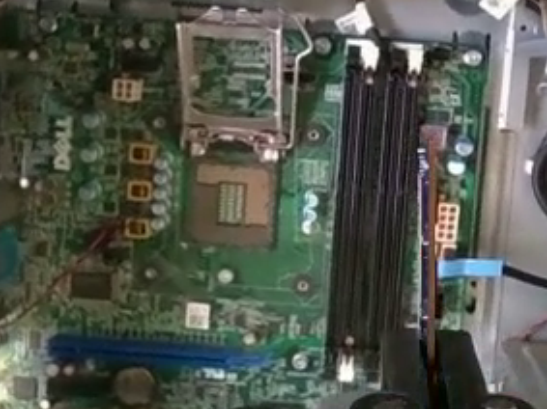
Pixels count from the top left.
The range from the camera to the spot at pixel (171, 134) is 376 mm.
In camera coordinates, the spot at pixel (227, 299) has a depth of 388 mm.
Relative to the camera, the spot at pixel (221, 217) sits at a depth of 379 mm.
The camera sees the spot at pixel (526, 255) at a depth of 382 mm.
Measured from the camera, the spot at pixel (12, 163) is 388 mm away.
Relative to the camera, the spot at pixel (95, 317) sits at a depth of 398 mm.
The camera is separated from the spot at pixel (292, 240) by 379 mm.
